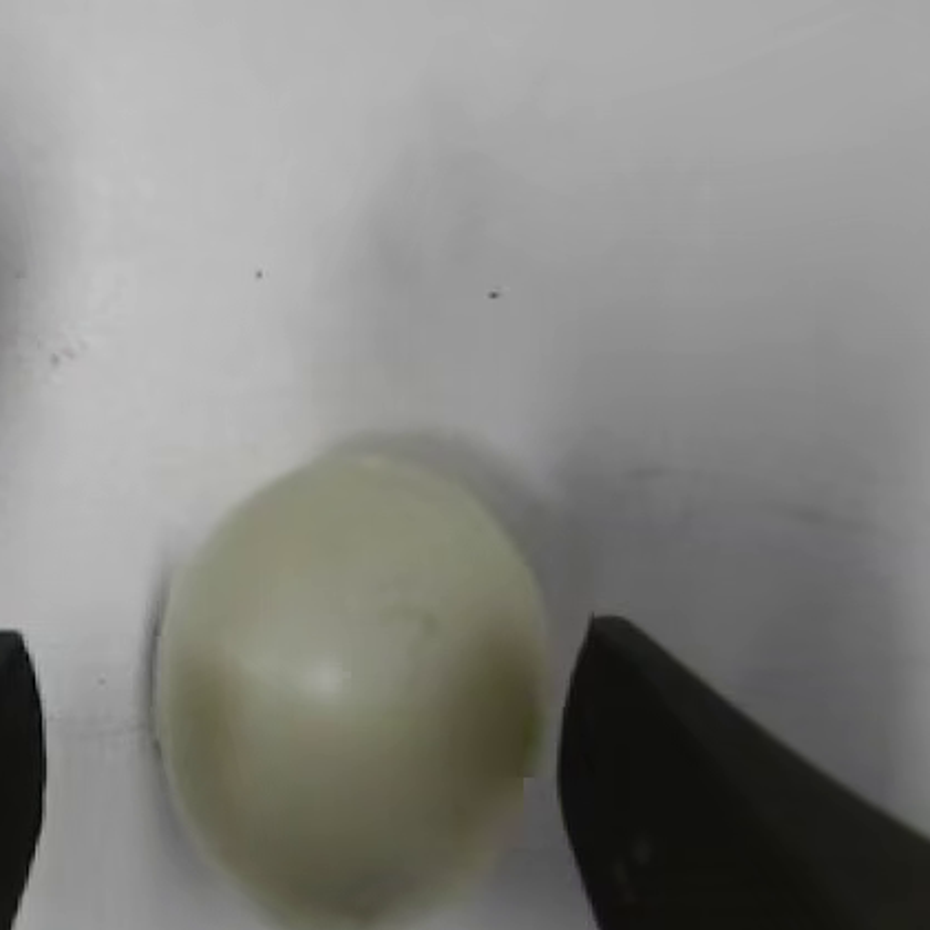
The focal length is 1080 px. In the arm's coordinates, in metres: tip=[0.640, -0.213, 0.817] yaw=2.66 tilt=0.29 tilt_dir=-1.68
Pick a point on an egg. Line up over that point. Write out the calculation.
Egg: pixel (350, 685)
Spot straight below the gripper: (305, 717)
Offset right in the image ≈ 0.004 m
Offset up in the image ≈ 0.005 m
Image right, in the arm's axes = (cos(yaw), sin(yaw)) = (cos(2.66), sin(2.66)) = (-0.886, 0.463)
Image up, in the arm's axes = (-sin(yaw), cos(yaw)) = (-0.463, -0.886)
Move = offset right × image right + offset up × image up = 0.004 × (-0.886, 0.463) + 0.005 × (-0.463, -0.886) = (-0.006, -0.003) m
Target = tip + move = (0.640, -0.213) + (-0.006, -0.003) = (0.634, -0.216) m
Distance to move = √((-0.006)² + (-0.003)²) = 0.007 m
Already lined up (within 0.02 m)? 0.007 < 0.02, so yes
